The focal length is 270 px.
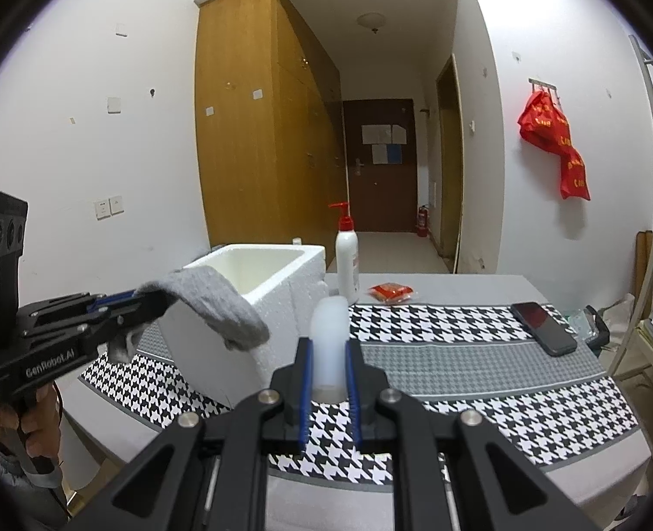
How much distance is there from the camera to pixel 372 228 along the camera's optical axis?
405.4 cm

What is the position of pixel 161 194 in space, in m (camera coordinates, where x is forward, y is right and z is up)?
(1.271, -0.944, 0.414)

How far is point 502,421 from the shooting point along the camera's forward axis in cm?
22.3

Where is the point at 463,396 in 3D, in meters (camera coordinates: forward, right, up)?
(0.276, 0.175, -0.165)

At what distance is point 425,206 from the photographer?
3.694 m

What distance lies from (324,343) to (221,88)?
6.005ft

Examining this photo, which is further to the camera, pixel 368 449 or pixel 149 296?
pixel 149 296

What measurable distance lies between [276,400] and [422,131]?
407.9 cm

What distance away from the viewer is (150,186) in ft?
3.868

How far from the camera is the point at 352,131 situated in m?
3.578

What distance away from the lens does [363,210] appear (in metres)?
3.989

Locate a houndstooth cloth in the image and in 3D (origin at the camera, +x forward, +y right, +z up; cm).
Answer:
(512,415), at (22.5, 22.7, -18.0)

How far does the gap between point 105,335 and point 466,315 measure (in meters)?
0.520

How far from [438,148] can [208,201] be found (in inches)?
97.11

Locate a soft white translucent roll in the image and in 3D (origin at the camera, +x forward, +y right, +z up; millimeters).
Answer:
[328, 333], at (134, 1, -35)

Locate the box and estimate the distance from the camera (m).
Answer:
(259,259), 0.385 m

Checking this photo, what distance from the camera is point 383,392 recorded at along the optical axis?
0.075 metres

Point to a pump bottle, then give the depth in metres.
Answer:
(347, 259), 0.490 metres

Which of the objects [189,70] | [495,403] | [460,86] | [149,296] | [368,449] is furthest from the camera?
[460,86]

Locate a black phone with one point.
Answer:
(544, 329)

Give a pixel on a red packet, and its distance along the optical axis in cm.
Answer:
(391, 291), 52.3 cm

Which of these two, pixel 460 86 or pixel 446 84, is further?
pixel 446 84

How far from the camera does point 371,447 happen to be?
0.061 metres
